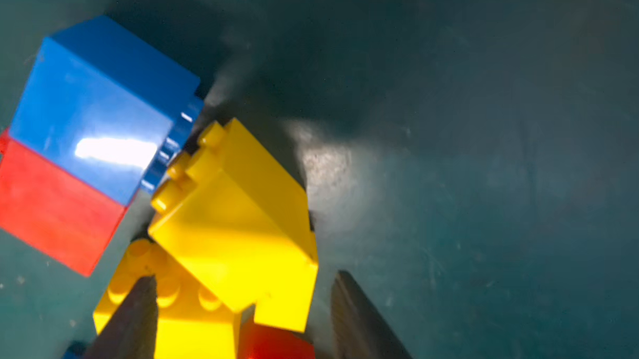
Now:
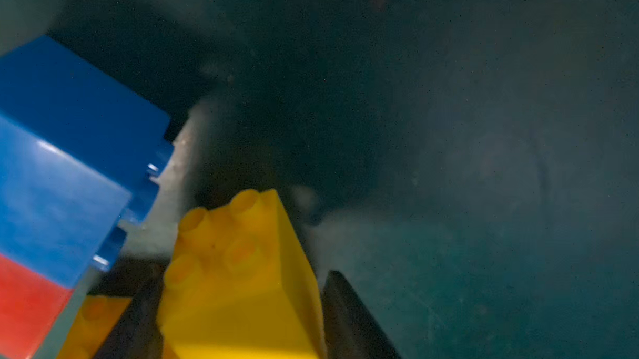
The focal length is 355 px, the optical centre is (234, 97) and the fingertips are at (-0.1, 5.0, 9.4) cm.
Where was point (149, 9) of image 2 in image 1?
out of view
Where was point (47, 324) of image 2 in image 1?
[105, 240]
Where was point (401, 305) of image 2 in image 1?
[403, 251]
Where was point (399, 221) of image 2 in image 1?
[398, 168]
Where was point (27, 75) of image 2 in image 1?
[95, 38]
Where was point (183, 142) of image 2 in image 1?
[211, 99]
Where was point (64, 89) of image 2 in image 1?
[121, 49]
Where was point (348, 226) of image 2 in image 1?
[352, 176]
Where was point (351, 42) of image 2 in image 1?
[346, 12]
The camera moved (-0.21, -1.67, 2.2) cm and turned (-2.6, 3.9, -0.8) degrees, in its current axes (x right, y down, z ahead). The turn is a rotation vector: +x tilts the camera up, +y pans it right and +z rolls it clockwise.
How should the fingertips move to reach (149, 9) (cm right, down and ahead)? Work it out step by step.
In image 1: out of view, so can't triangulate
Estimated depth ≈ 9.0 cm
Right of the camera = (x - centre x) · depth / focal length = (149 - 234) · 9.0 / 355 = -2.2 cm
Down from the camera = (y - centre y) · depth / focal length = (9 - 97) · 9.0 / 355 = -2.2 cm
Offset = (right, down, depth) - fingertips = (-2.2, -2.2, 9.0) - (-0.1, 5.0, 9.4) = (-2.1, -7.2, -0.4) cm
Between the fingers? no
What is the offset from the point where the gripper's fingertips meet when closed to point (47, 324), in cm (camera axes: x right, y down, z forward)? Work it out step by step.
In image 1: (105, 240)
Lens distortion: small
Corrected for the turn = (105, 240) rotated by (2.6, -3.9, 0.8) degrees = (77, 223)
Disparity in y = 223 - 324 = -101 px
Pixels from centre = 223 - 97 = 126 px
Depth = (focal length · move down - pixels from centre · move ahead) / disparity = (355 · (-1.67) - 126 · 2.2) / (-101) = (-592.85 - 277.2) / (-101) = -870.05 / (-101) = 8.6 cm
Right of the camera ≈ -4.5 cm
Down from the camera ≈ 5.2 cm
Offset = (right, down, depth) - fingertips = (-4.5, 5.2, 8.6) - (-0.1, 5.0, 9.4) = (-4.4, 0.2, -0.8) cm
Between the fingers? maybe
